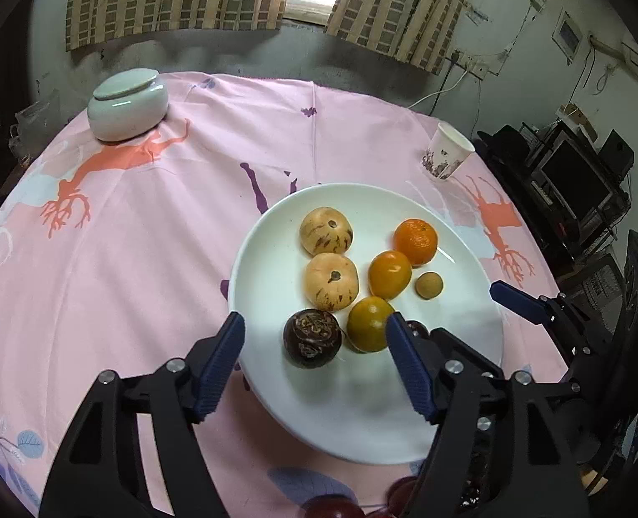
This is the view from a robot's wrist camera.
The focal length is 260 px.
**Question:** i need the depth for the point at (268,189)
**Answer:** 10.2 in

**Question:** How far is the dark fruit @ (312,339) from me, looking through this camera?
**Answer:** 6.4 in

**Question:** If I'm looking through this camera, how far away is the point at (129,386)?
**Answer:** 2.5 in

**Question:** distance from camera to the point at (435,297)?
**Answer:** 9.4 in

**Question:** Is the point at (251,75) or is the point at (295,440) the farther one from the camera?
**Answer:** the point at (251,75)

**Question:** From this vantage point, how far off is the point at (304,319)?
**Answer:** 6.8 in

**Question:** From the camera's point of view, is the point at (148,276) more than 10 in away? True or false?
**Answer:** false

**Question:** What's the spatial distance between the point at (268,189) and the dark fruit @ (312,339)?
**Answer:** 6.5 in

